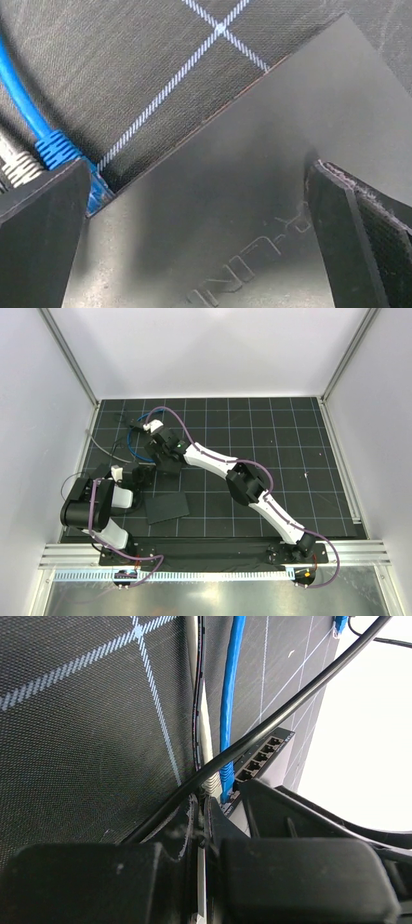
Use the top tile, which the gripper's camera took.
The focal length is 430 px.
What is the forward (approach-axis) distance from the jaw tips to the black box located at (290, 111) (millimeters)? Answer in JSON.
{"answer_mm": 14}
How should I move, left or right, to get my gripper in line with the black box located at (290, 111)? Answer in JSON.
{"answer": "right"}
